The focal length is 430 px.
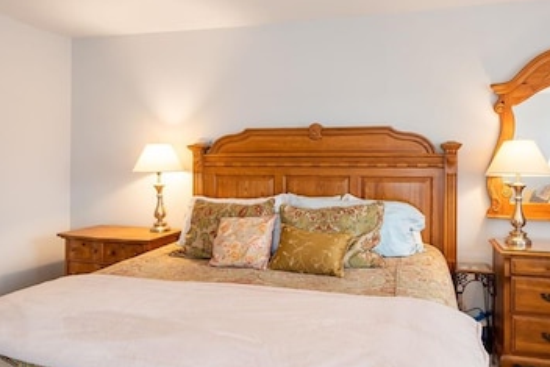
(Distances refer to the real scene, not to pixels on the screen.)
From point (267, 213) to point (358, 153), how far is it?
0.88 metres

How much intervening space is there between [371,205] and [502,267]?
0.92m

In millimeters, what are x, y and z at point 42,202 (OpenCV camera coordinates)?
(-2028, 154, 4023)

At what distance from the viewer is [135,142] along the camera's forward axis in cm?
405

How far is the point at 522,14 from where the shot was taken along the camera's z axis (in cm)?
296

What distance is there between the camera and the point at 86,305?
5.88ft

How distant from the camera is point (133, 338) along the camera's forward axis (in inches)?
59.0

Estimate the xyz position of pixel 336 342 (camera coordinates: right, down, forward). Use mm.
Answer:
(202, 503, 1388)

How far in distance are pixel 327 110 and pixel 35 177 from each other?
2.60 meters

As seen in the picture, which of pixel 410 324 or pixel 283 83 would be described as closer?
pixel 410 324

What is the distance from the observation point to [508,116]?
2988 millimetres

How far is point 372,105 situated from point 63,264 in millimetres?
3158

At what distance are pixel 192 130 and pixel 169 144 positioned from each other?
25 centimetres

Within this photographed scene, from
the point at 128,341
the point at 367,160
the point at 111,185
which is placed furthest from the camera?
the point at 111,185

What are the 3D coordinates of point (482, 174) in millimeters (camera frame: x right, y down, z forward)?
(1545, -73, 3095)

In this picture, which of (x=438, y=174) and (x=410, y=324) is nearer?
(x=410, y=324)

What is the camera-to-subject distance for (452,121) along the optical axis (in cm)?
315

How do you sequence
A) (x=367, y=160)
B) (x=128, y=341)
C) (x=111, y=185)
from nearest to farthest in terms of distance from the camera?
(x=128, y=341), (x=367, y=160), (x=111, y=185)

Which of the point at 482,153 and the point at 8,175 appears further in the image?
the point at 8,175

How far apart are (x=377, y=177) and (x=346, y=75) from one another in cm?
86

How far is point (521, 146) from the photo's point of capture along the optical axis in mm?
2737

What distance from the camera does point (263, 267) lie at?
2.56 m

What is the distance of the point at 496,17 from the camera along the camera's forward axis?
3.02 meters
